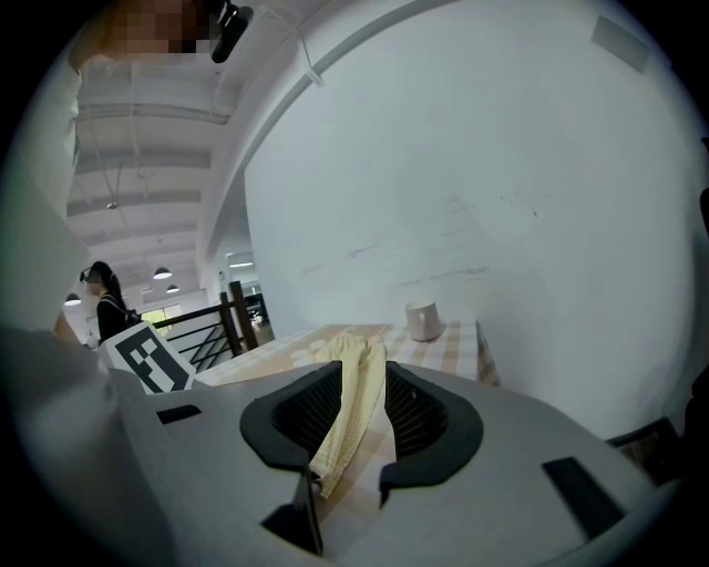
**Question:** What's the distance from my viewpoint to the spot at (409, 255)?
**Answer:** Roughly 512 mm

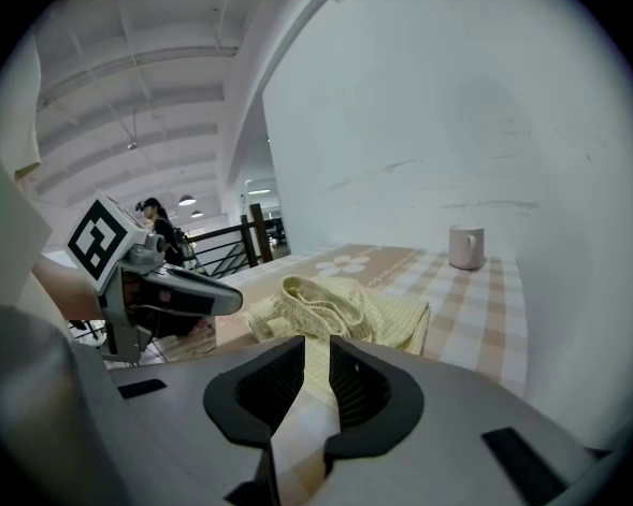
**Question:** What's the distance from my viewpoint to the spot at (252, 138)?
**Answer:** Roughly 1847 mm

